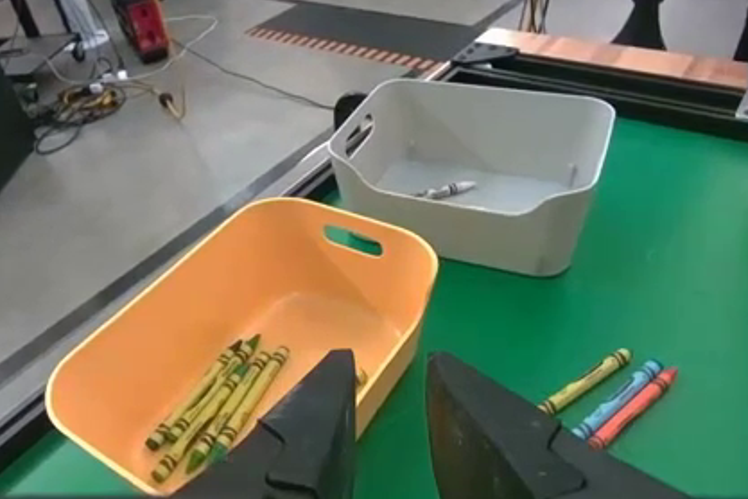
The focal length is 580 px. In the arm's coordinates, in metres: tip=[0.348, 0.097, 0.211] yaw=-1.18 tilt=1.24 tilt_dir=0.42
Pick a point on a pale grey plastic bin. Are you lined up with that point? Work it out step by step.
Pale grey plastic bin: at (478, 167)
Where the gripper would land if it went straight down: below the picture
Offset right in the picture ~ 0.101 m
Offset up in the picture ~ 0.398 m
Picture right, in the arm's axes = (cos(yaw), sin(yaw)) = (cos(-1.18), sin(-1.18)) = (0.381, -0.925)
Picture up, in the arm's axes = (-sin(yaw), cos(yaw)) = (0.925, 0.381)
Move = offset right * picture right + offset up * picture up = 0.101 * (0.381, -0.925) + 0.398 * (0.925, 0.381) = (0.407, 0.058) m
Goal = tip + move = (0.348, 0.097) + (0.407, 0.058) = (0.755, 0.155) m
Distance to move = sqrt(0.407**2 + 0.058**2) = 0.411 m
Lined up (within 0.02 m)? 0.411 >= 0.02, so no
